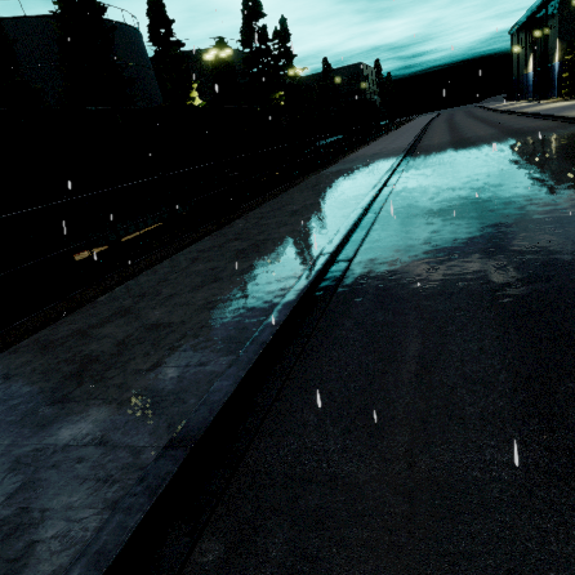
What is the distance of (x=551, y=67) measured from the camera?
225ft

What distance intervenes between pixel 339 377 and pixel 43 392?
414 centimetres

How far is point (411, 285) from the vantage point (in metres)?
7.19

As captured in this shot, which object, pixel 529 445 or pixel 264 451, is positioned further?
pixel 264 451

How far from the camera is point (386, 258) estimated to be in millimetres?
8938

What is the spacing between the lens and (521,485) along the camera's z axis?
9.67 ft

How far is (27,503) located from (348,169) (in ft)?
80.6

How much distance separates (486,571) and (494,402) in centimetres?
178

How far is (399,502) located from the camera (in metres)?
3.12

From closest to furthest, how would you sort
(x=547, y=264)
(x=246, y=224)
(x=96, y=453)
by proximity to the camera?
1. (x=96, y=453)
2. (x=547, y=264)
3. (x=246, y=224)

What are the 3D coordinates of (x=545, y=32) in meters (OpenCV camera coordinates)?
(44.63, -43.74, 69.72)

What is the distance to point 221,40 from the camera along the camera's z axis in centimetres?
4397

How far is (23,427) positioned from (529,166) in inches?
681

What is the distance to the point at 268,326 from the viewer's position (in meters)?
6.26

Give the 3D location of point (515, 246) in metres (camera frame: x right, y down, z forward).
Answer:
(4.51, -0.80, 7.79)

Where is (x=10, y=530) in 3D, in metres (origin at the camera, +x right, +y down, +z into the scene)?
(-2.31, 2.06, 3.63)

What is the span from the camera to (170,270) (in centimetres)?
1118

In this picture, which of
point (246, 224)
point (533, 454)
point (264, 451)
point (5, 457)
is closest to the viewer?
point (533, 454)

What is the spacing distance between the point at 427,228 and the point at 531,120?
34040 millimetres

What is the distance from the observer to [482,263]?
7.37 meters

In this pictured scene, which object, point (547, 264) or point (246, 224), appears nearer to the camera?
point (547, 264)

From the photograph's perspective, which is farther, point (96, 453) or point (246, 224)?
point (246, 224)

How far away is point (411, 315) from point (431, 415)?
93.7 inches
